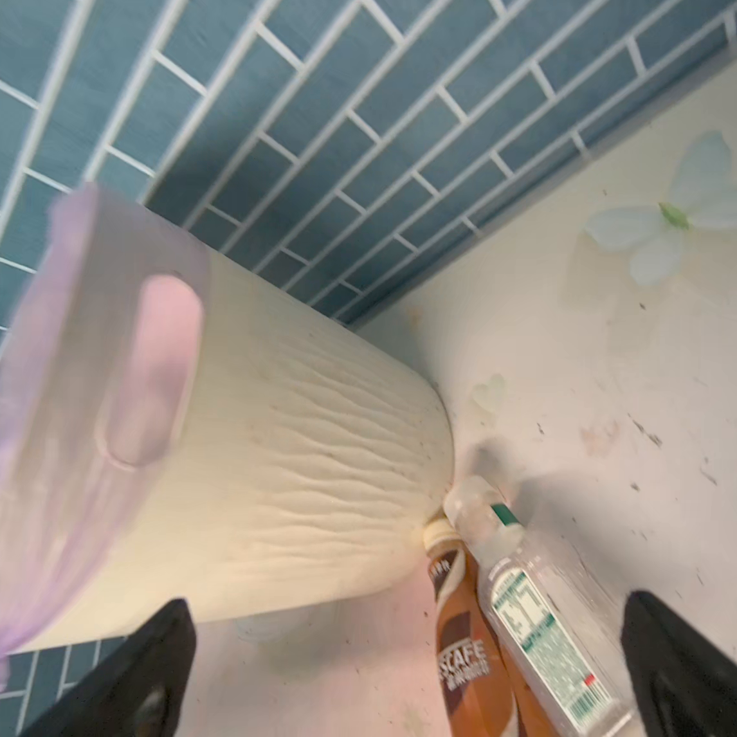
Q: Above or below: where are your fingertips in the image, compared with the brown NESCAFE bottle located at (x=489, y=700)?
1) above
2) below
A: 1
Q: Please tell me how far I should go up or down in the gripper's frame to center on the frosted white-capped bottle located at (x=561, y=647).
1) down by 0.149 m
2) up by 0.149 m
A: 1
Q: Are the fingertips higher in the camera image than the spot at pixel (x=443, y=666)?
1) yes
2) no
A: 1
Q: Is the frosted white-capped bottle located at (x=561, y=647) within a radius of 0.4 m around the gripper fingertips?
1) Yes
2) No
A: 1
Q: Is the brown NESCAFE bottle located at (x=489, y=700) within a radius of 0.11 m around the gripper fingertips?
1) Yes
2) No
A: 2
